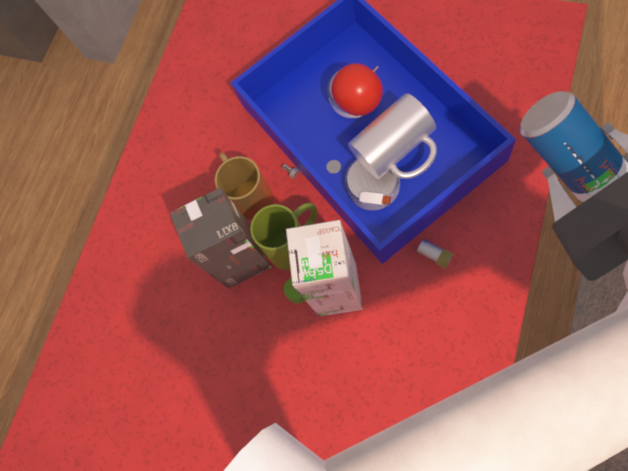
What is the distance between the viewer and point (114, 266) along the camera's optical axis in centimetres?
100.0

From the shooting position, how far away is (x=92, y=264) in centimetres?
100.7

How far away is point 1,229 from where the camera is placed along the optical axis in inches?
76.23

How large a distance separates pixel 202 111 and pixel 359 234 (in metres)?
0.378

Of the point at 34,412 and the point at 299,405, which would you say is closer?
the point at 299,405

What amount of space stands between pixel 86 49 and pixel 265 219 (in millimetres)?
1458

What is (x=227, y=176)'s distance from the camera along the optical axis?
0.952 m

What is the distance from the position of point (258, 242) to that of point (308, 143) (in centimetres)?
22.5

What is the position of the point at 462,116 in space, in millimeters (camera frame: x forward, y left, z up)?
(958, -238, 190)

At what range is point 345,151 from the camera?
99.4 cm

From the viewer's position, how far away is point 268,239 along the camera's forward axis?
3.093ft

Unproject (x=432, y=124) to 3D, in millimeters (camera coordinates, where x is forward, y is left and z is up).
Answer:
(881, -174, 163)

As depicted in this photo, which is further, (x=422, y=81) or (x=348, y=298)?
(x=422, y=81)

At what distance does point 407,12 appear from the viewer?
1061mm

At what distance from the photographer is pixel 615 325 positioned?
0.394 m

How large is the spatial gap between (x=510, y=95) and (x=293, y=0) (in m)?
0.434

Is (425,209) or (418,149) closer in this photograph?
(425,209)

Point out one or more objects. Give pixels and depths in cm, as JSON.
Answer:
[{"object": "coin", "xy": [334, 166], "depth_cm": 98.6}, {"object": "battery", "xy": [435, 253], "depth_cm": 89.4}, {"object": "box", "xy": [324, 268], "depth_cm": 71.9}]
